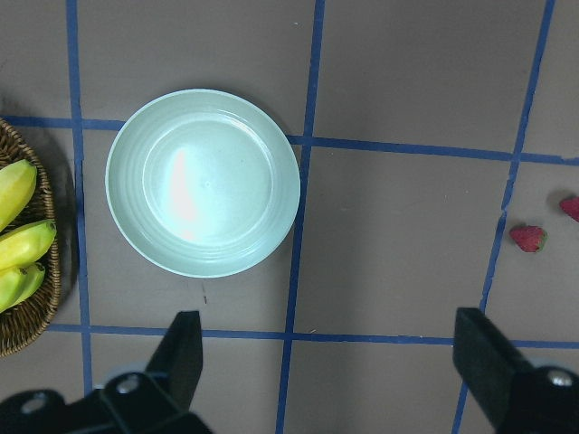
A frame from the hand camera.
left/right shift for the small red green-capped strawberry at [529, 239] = Right by 25 centimeters
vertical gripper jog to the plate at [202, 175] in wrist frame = Up by 2 centimeters
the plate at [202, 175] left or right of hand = Left
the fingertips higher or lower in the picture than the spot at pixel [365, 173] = Lower
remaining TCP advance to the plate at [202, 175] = 30 centimeters
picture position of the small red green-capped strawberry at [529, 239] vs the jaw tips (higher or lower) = Higher
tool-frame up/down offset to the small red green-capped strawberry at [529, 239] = Down by 5 centimeters
